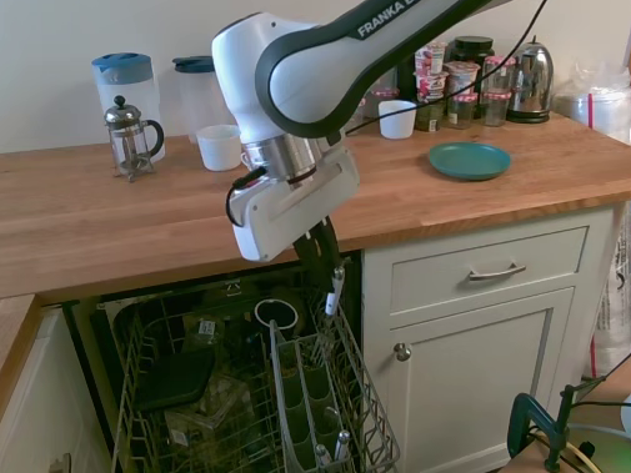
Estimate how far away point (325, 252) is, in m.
0.65
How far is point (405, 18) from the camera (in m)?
0.42
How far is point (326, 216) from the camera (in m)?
0.64
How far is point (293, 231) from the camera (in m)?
0.59
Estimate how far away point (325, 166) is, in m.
0.63
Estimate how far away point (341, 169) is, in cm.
65.9
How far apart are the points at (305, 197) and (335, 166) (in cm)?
7.1
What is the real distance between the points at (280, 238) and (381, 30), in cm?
26.8
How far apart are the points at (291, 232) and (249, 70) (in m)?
0.19
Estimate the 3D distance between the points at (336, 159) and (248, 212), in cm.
15.8
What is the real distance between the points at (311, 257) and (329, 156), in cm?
12.9
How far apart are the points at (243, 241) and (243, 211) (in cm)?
3.7
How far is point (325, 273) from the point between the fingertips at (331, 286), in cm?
3.3
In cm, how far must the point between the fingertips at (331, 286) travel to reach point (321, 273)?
3.8
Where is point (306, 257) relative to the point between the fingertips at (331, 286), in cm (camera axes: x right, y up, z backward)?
-3.0, 4.4, 3.2
